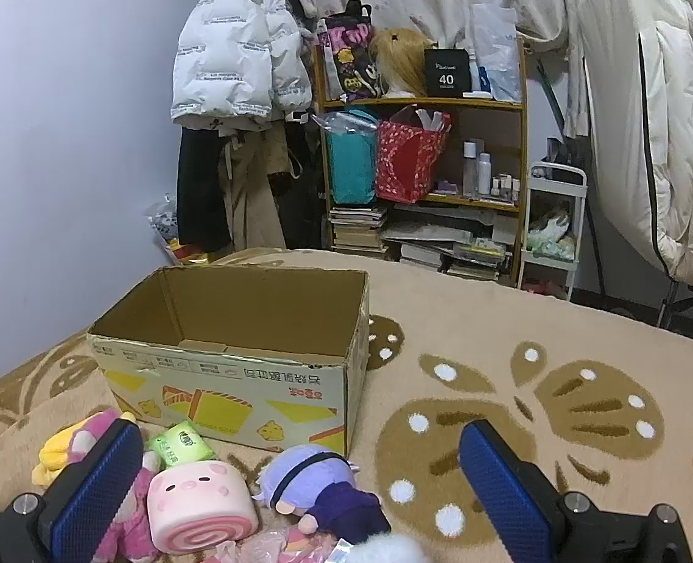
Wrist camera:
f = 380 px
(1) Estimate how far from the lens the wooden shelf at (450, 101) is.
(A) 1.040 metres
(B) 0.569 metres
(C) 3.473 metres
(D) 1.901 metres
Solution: (A)
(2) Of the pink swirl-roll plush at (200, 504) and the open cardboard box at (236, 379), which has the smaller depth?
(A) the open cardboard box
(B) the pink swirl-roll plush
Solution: (B)
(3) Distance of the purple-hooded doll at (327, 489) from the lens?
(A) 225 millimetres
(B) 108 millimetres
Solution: (A)
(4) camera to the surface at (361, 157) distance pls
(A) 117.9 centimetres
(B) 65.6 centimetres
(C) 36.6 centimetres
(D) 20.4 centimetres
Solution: (A)
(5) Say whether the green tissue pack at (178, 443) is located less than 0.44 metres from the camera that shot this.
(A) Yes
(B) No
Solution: (A)
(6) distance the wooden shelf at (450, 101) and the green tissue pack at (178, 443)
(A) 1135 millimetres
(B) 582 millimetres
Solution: (A)
